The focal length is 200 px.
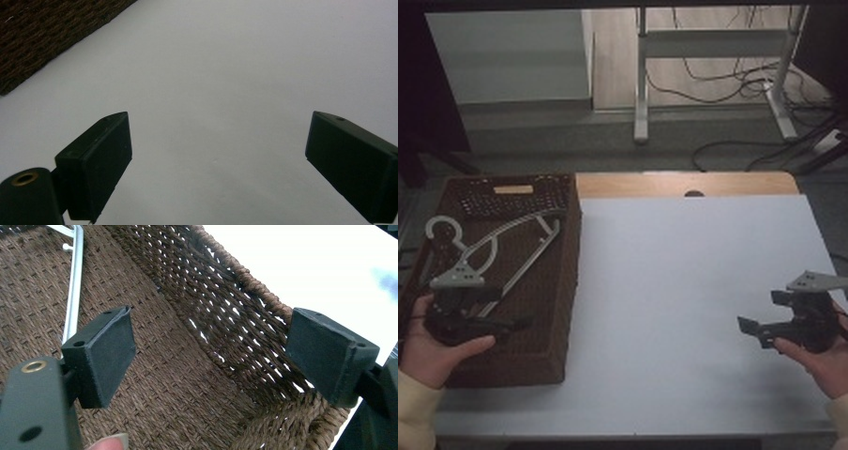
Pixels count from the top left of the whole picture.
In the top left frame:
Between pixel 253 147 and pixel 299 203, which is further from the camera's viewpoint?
pixel 253 147

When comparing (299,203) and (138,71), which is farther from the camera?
(138,71)

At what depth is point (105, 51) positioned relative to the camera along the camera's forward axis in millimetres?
297

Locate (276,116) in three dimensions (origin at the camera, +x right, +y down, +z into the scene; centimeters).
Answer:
(7.5, 0.4, 19.6)

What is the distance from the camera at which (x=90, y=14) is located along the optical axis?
31.2 cm

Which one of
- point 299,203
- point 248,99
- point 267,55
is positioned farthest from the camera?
point 267,55

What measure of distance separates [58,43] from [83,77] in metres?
0.078

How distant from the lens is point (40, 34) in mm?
278

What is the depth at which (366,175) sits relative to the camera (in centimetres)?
6.6

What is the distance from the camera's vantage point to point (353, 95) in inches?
7.67

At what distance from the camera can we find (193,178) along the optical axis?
177 millimetres

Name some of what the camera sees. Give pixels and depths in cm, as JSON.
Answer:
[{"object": "bare white tabletop", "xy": [225, 70], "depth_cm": 23.8}]

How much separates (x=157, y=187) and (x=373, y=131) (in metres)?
0.193

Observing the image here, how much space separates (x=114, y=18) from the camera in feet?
1.119

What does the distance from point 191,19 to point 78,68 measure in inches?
6.96

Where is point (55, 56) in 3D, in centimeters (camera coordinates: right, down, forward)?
(-21.5, -8.4, 30.5)

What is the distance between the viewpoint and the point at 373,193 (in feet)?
0.208

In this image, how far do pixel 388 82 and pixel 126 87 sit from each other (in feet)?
0.908
